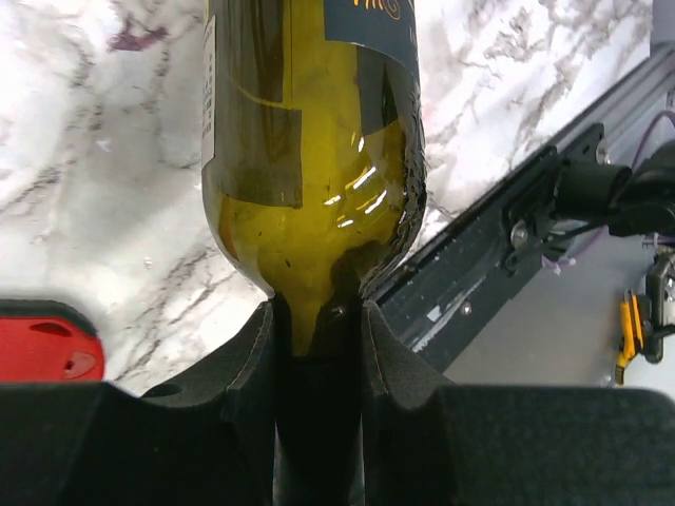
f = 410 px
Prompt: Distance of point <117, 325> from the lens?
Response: 21.6 cm

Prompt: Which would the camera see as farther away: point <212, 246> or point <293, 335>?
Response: point <212, 246>

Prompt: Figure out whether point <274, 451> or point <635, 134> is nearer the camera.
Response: point <274, 451>

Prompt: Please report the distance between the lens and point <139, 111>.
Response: 19.7 cm

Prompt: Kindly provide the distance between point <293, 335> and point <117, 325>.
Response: 14.1 cm

